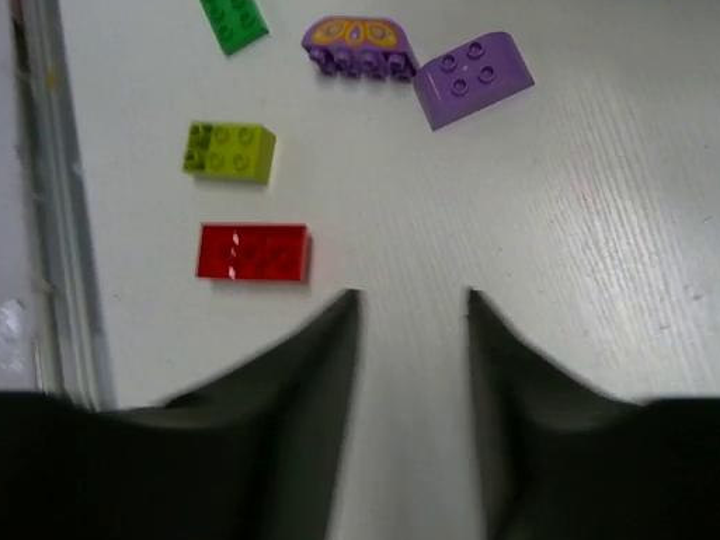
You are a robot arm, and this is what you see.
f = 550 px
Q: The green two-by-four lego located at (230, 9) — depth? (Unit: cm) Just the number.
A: 35.0
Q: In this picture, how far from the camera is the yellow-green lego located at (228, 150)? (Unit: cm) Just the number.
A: 32.0
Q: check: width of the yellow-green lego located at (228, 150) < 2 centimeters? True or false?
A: False.
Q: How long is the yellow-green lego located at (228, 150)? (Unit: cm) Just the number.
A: 5.1
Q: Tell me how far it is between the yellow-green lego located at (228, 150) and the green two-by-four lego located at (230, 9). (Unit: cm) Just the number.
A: 10.1
